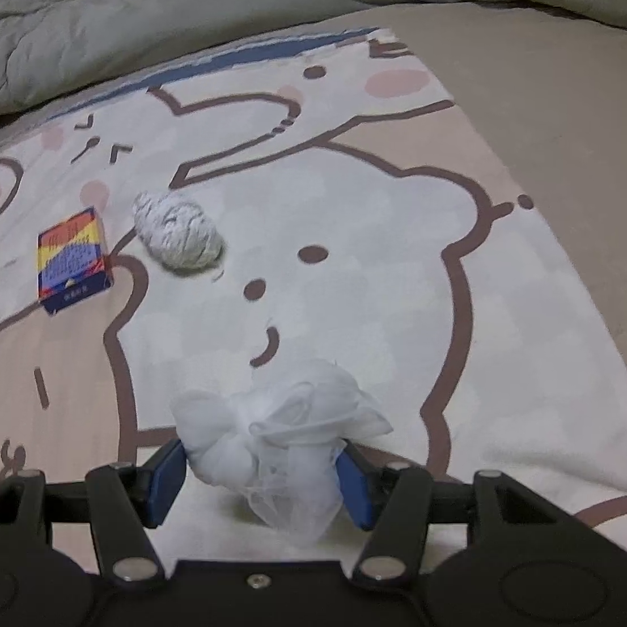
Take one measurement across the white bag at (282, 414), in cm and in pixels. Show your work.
Actual size ~ 5.1 cm
Edge pixels: (233, 490), (318, 360)
Apparent size = sqrt((318 - 233)**2 + (490 - 360)**2) = 155 px
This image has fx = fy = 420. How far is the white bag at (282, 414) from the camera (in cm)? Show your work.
Distance = focal length * actual size / apparent size = 420 * 5.1 / 155 = 13.8 cm
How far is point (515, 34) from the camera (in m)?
0.397
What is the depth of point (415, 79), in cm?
32.3
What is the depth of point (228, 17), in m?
0.466
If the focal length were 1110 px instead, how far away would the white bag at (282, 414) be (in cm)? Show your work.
Distance = focal length * actual size / apparent size = 1110 * 5.1 / 155 = 36.5 cm
